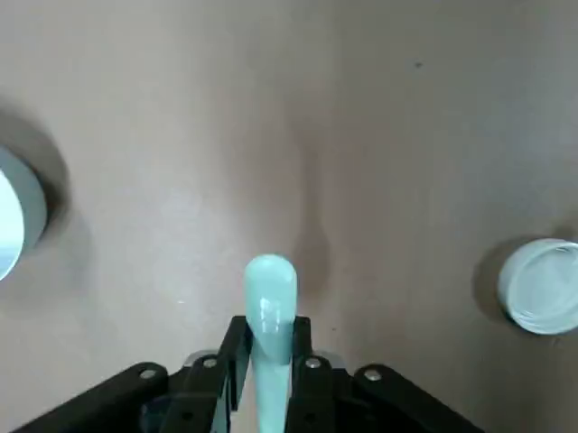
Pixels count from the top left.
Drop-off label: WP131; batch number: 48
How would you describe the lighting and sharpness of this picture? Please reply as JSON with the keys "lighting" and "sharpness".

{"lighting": "dim and uneven, with soft shadows and a dull sheen on the surface", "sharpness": "slightly soft"}

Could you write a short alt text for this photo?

A black robotic gripper holds a pale turquoise utensil above a plain surface, with round containers at either side.

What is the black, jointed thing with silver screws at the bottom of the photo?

A robot gripper

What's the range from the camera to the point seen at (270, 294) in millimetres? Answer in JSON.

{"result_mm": 134}

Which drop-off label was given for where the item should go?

The drop-off label given is WP131.

